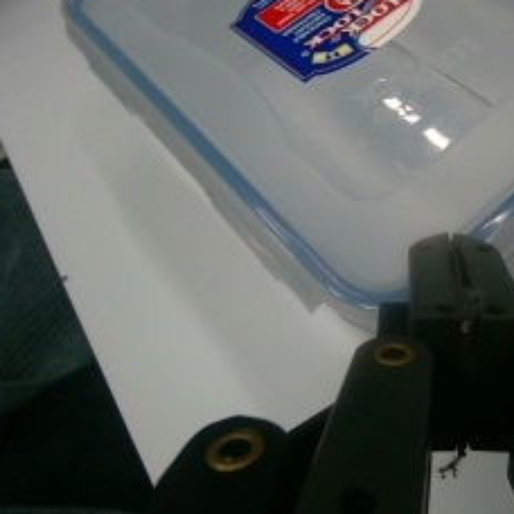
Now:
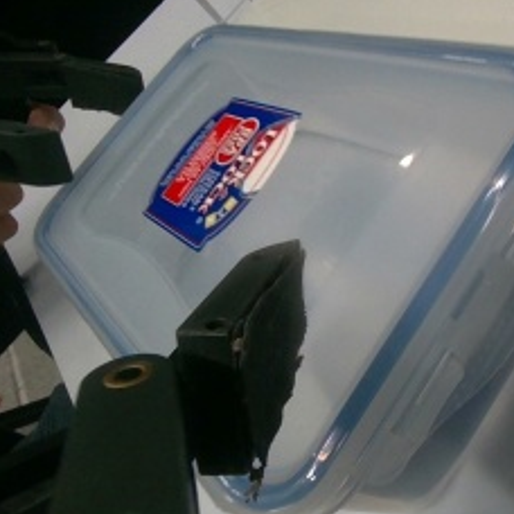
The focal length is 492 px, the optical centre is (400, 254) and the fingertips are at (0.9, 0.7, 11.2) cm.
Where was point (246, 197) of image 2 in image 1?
[364, 49]
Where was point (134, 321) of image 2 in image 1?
[211, 125]
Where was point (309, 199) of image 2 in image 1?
[434, 73]
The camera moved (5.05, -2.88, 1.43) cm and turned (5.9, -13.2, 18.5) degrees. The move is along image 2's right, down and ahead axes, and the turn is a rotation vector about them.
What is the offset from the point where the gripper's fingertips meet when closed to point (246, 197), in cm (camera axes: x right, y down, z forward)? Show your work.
In image 1: (364, 49)
Lens distortion: small
Without the rotation = (364, 49) rotated by (-5.9, 13.2, -18.5) degrees = (422, 109)
Disparity in x = 422 - 246 = 176 px
Pixels from centre = 422 - 400 = 22 px
Depth = (focal length · move right - pixels from centre · move ahead) / disparity = (492 · 5.05 - 22 · 1.43) / 176 = (2484.6 - 31.46) / 176 = 2453.14 / 176 = 13.9 cm
Right of the camera = (x - centre x) · depth / focal length = (246 - 400) · 13.9 / 492 = -4.4 cm
Down from the camera = (y - centre y) · depth / focal length = (197 - 254) · 13.9 / 492 = -1.6 cm
Offset = (right, down, depth) - fingertips = (-4.4, -1.6, 13.9) - (0.9, 0.7, 11.2) = (-5.3, -2.3, 2.7) cm
Between the fingers? no
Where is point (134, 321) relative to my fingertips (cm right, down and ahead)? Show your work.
In image 1: (211, 125)
Lens distortion: small
Without the rotation = (211, 125) rotated by (-5.9, 13.2, -18.5) degrees = (312, 227)
Disparity in x = 312 - 134 = 178 px
Pixels from centre = 312 - 400 = -88 px
Depth = (focal length · move right - pixels from centre · move ahead) / disparity = (492 · 5.05 - (-88) · 1.43) / 178 = (2484.6 - (-125.84)) / 178 = 2610.44 / 178 = 14.7 cm
Right of the camera = (x - centre x) · depth / focal length = (134 - 400) · 14.7 / 492 = -7.9 cm
Down from the camera = (y - centre y) · depth / focal length = (321 - 254) · 14.7 / 492 = 2.0 cm
Offset = (right, down, depth) - fingertips = (-7.9, 2.0, 14.7) - (0.9, 0.7, 11.2) = (-8.8, 1.3, 3.5) cm
Between the fingers? no
